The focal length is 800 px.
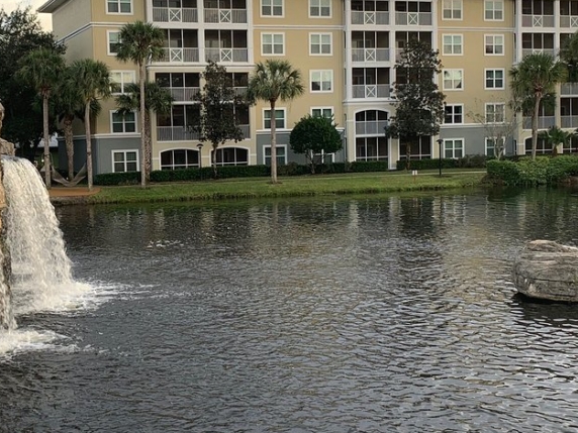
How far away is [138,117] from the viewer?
187ft

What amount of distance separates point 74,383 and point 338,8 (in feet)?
187

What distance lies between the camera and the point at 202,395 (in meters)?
10.9

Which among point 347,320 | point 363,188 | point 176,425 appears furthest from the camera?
point 363,188

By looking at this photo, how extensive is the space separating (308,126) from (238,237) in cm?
3217

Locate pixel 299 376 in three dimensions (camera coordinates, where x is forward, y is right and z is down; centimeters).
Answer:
(1182, 14, 234)

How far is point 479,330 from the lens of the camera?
14596 mm

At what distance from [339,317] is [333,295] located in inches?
85.7

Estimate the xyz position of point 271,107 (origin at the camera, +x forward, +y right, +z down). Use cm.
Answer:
(5693, -130, -770)

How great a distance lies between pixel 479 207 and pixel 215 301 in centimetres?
2398

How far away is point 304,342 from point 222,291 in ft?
16.2

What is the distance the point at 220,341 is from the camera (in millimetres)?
13762

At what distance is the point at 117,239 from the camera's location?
28.5m

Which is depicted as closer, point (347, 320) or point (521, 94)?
point (347, 320)

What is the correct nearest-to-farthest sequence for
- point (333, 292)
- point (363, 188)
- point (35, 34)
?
point (333, 292)
point (363, 188)
point (35, 34)

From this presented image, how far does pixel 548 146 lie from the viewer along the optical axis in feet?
232

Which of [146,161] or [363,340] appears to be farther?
[146,161]

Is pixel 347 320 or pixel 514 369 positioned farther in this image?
pixel 347 320

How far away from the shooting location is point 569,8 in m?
72.1

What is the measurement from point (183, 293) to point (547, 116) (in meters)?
59.6

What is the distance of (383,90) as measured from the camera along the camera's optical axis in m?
65.8

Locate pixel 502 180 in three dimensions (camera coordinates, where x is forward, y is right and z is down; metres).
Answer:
(52.57, 13.31, -2.29)

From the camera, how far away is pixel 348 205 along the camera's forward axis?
136 ft
